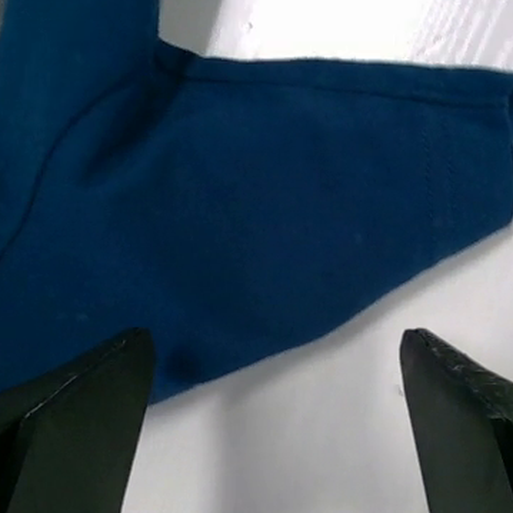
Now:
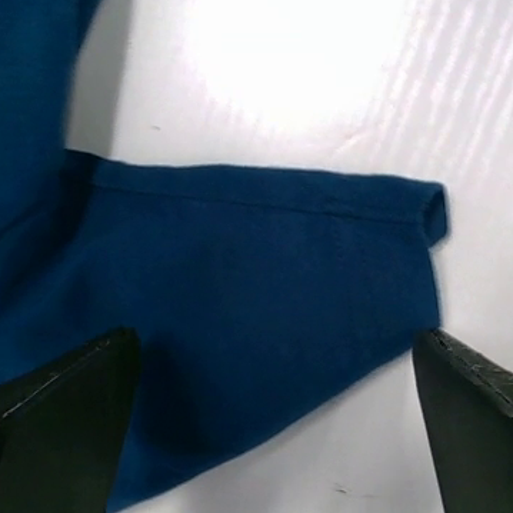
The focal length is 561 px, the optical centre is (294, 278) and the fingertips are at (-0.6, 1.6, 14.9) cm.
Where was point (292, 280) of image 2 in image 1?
[373, 166]
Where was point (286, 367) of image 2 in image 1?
[360, 253]
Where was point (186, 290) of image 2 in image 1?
[269, 173]
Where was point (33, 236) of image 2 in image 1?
[129, 110]
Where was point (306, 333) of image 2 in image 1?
[383, 219]
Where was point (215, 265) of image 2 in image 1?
[299, 150]
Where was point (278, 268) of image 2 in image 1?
[361, 154]
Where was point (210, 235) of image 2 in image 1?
[298, 121]
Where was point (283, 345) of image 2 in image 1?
[357, 232]
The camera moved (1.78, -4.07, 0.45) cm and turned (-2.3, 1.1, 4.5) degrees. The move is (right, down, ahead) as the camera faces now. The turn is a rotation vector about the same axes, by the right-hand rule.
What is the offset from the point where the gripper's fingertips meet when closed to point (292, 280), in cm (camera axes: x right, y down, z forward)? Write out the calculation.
In image 1: (373, 166)
Lens distortion: small
Corrected for the turn = (373, 166) rotated by (2.3, -1.1, -4.5) degrees = (353, 137)
Parallax in y = 137 − 280 = -143 px
Pixels from centre = 137 − 278 = -141 px
Depth = (focal length × move down − pixels from centre × move ahead) / parallax = (561 × (-4.07) − (-141) × 0.45) / (-143) = (-2283.27 − (-63.45)) / (-143) = -2219.82 / (-143) = 15.5 cm
Right of the camera = (x − centre x) × depth / focal length = (292 − 294) × 15.5 / 561 = -0.1 cm
Down from the camera = (y − centre y) × depth / focal length = (280 − 278) × 15.5 / 561 = 0.1 cm
Offset = (right, down, depth) − fingertips = (-0.1, 0.1, 15.5) − (-0.6, 1.6, 14.9) = (0.5, -1.5, 0.6) cm
Between the fingers? no
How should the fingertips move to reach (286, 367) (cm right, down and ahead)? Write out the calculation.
In image 1: (360, 253)
Lens distortion: small
Corrected for the turn = (360, 253) rotated by (2.3, -1.1, -4.5) degrees = (346, 226)
Parallax in y = 226 − 367 = -141 px
Pixels from centre = 226 − 278 = -52 px
Depth = (focal length × move down − pixels from centre × move ahead) / parallax = (561 × (-4.07) − (-52) × 0.45) / (-141) = (-2283.27 − (-23.4)) / (-141) = -2259.87 / (-141) = 16.0 cm
Right of the camera = (x − centre x) × depth / focal length = (286 − 294) × 16.0 / 561 = -0.2 cm
Down from the camera = (y − centre y) × depth / focal length = (367 − 278) × 16.0 / 561 = 2.5 cm
Offset = (right, down, depth) − fingertips = (-0.2, 2.5, 16.0) − (-0.6, 1.6, 14.9) = (0.4, 0.9, 1.1) cm
Between the fingers? maybe
